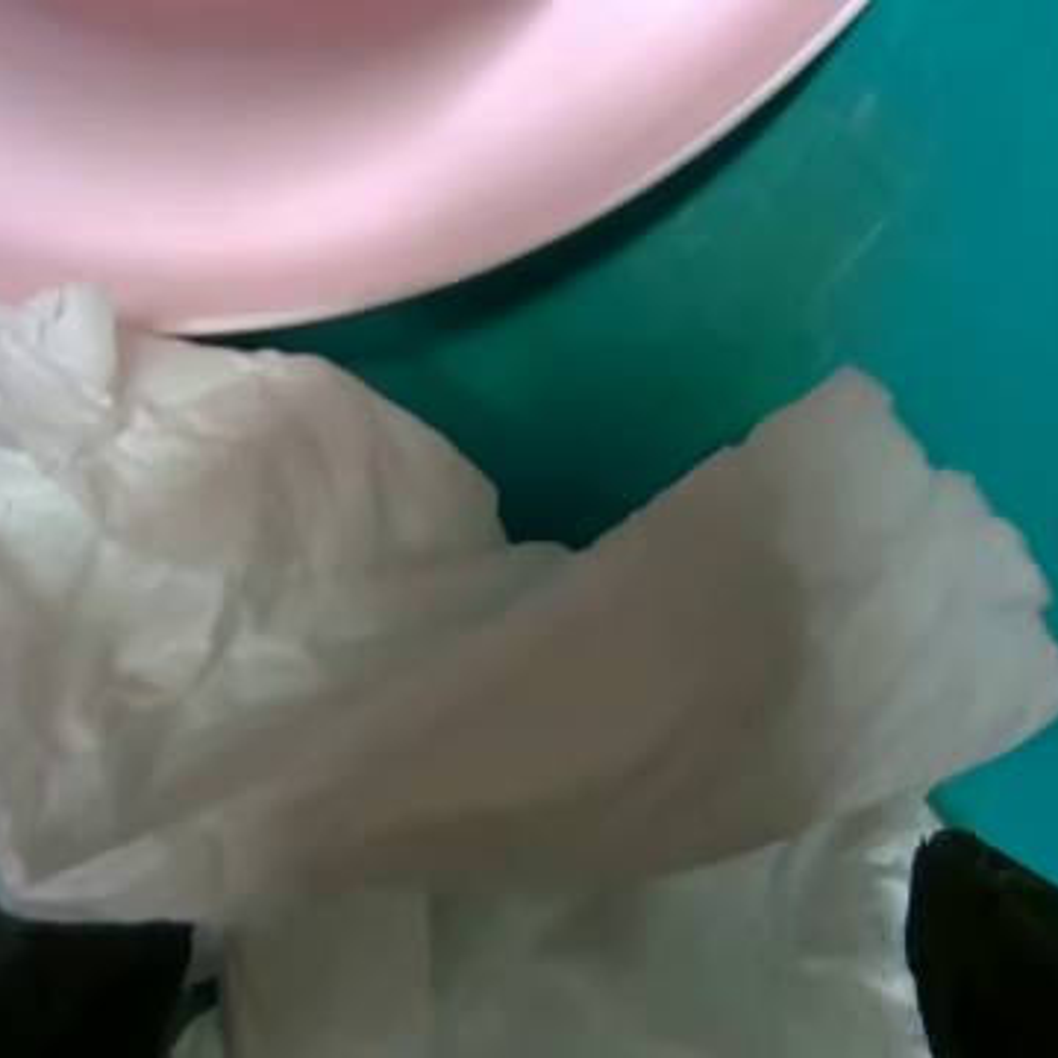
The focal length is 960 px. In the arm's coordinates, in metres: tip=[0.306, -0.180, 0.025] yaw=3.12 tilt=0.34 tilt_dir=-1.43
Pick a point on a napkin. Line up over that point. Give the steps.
Napkin: pixel (407, 706)
Spot straight below the gripper: (560, 767)
Gap right in the picture: about -0.008 m
Gap up in the picture: about 0.023 m
Picture right, in the arm's axes = (cos(yaw), sin(yaw)) = (cos(3.12), sin(3.12)) = (-1.000, 0.022)
Picture up, in the arm's axes = (-sin(yaw), cos(yaw)) = (-0.022, -1.000)
Move = gap right * picture right + gap up * picture up = -0.008 * (-1.000, 0.022) + 0.023 * (-0.022, -1.000) = (0.007, -0.023) m
Target = tip + move = (0.306, -0.180) + (0.007, -0.023) = (0.313, -0.203) m
Length of the move = sqrt(0.007^2 + (-0.023)^2) = 0.024 m
Lined up before the move (within 0.02 m)? 0.024 >= 0.02, so no
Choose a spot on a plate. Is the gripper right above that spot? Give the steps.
Plate: pixel (201, 148)
Spot straight below the gripper: (560, 767)
Gap right in the picture: about -0.041 m
Gap up in the picture: about 0.074 m
Picture right, in the arm's axes = (cos(yaw), sin(yaw)) = (cos(3.12), sin(3.12)) = (-1.000, 0.022)
Picture up, in the arm's axes = (-sin(yaw), cos(yaw)) = (-0.022, -1.000)
Move = gap right * picture right + gap up * picture up = -0.041 * (-1.000, 0.022) + 0.074 * (-0.022, -1.000) = (0.039, -0.075) m
Target = tip + move = (0.306, -0.180) + (0.039, -0.075) = (0.345, -0.255) m
Length of the move = sqrt(0.039^2 + (-0.075)^2) = 0.085 m
Lined up (within 0.02 m)? 0.085 >= 0.02, so no
